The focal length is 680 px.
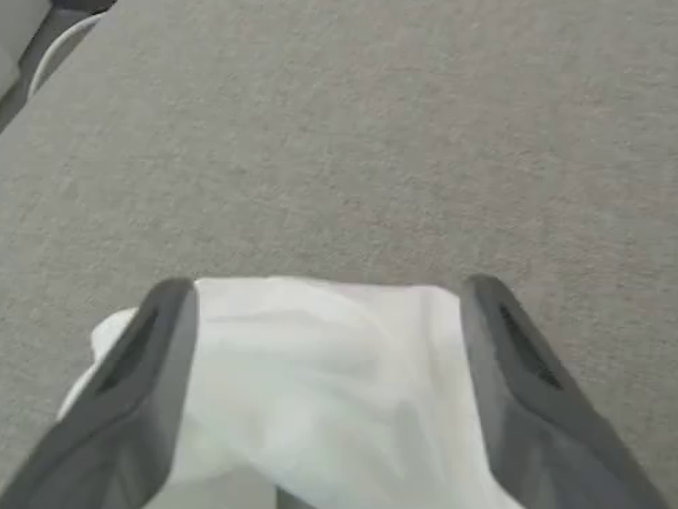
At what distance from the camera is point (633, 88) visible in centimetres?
23.4

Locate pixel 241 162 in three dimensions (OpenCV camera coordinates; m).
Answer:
(-0.037, -0.034, 0.254)

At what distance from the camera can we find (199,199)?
0.816ft

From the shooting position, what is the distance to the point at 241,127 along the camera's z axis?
0.264m

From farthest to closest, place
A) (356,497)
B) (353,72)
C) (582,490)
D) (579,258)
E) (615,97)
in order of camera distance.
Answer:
(353,72) > (615,97) > (579,258) > (356,497) > (582,490)

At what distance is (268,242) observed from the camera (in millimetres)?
232

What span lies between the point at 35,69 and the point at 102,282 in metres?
0.771

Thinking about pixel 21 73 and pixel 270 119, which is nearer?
pixel 270 119

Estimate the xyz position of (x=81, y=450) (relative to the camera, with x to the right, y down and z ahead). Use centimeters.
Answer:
(-2.7, 2.1, 7.4)

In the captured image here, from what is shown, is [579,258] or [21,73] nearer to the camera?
[579,258]

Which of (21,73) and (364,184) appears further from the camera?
(21,73)

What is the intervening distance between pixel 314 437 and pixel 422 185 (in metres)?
0.106

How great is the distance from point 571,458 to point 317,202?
17.1cm

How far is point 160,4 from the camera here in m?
0.333

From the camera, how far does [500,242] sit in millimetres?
212

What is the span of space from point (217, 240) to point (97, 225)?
0.166ft

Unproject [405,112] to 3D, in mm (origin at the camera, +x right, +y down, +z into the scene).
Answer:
(25, -52, 250)

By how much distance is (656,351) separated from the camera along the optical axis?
0.187 meters

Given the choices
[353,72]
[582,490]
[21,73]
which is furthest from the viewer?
[21,73]

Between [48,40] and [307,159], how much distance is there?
825 mm

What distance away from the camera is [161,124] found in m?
0.276

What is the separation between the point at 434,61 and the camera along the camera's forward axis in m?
0.262
